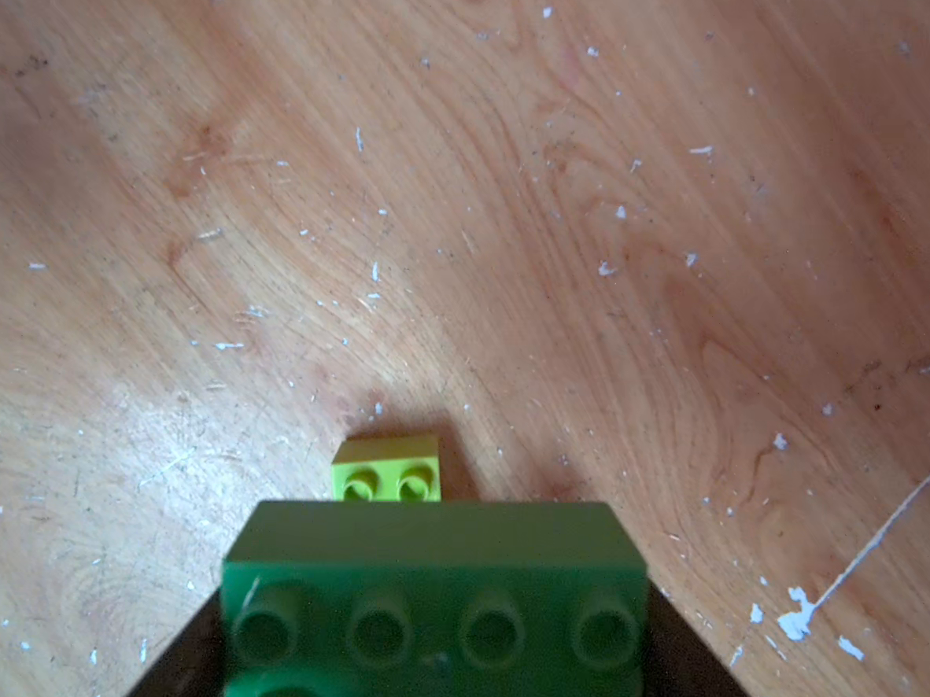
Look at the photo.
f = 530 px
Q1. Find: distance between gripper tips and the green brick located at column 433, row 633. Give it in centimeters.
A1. About 3 cm.

